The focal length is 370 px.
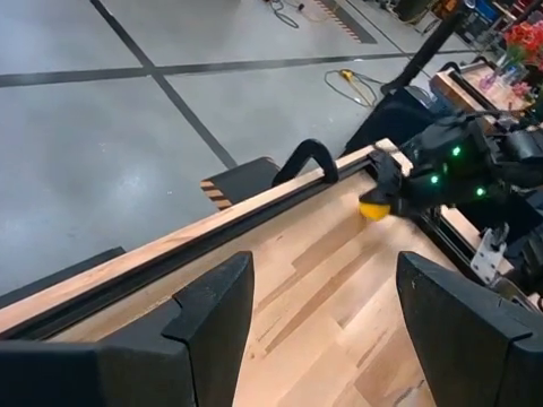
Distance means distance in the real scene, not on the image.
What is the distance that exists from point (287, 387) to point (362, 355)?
12.3 cm

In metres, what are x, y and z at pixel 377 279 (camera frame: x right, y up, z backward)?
(0.169, -0.122, -0.574)

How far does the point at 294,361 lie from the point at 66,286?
257 mm

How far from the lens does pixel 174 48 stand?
7.579ft

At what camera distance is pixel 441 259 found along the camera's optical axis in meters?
0.69

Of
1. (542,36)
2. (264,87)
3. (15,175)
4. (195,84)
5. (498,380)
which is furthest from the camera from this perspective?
(264,87)

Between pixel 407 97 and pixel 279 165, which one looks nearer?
pixel 407 97

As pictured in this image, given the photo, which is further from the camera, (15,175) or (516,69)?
(516,69)

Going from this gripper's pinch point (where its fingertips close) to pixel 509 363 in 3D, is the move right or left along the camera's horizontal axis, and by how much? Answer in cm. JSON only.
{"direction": "right", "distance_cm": 2.1}

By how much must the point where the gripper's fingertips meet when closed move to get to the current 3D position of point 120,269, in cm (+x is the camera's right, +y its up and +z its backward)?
(-17.4, -4.9, -28.3)

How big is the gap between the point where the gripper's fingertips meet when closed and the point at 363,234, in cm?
53.9

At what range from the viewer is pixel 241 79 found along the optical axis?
2.44 m

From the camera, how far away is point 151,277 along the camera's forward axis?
1.350ft

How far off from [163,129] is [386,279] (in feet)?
4.97

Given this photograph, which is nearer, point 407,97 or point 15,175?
point 15,175

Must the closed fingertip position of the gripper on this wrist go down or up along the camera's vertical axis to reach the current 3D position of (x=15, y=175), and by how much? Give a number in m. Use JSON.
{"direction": "up", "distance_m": 0.119}

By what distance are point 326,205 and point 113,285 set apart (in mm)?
365

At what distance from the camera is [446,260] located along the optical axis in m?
0.69

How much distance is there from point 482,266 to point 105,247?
1199 millimetres

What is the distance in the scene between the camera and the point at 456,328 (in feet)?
0.23

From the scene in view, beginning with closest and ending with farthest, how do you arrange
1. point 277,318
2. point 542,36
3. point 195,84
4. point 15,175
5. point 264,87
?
point 277,318, point 15,175, point 542,36, point 195,84, point 264,87

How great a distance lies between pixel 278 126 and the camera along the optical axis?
2.30 m

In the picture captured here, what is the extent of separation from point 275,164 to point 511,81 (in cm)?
133.5

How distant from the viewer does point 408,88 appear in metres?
1.65

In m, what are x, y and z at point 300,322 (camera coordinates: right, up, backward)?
(0.037, -0.152, -0.464)

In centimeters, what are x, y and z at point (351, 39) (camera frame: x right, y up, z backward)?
(86.7, 178.5, -392.1)

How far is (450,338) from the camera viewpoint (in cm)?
7.4
